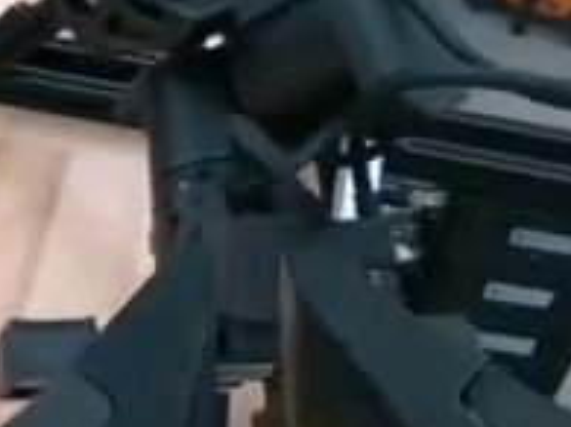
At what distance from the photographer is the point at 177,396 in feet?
0.23

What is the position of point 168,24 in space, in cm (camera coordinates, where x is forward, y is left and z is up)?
(36.2, 4.6, 7.3)

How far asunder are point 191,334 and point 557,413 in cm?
2.9

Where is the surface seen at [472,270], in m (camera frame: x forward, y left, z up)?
(0.641, -0.119, -0.036)

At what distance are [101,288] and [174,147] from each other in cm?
12.5

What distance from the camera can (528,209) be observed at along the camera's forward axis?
24.56 inches

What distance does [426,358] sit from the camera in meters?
0.08

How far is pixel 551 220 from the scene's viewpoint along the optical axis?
62.9 cm

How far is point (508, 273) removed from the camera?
64.5 cm

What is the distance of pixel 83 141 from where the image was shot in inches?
22.23

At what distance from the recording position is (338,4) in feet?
1.08

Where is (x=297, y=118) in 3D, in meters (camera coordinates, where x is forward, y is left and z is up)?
(0.346, -0.003, 0.035)

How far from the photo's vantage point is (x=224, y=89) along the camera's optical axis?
367mm

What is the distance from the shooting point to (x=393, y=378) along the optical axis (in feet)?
0.25

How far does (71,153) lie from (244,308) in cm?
26.3

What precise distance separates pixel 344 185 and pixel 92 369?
300 mm
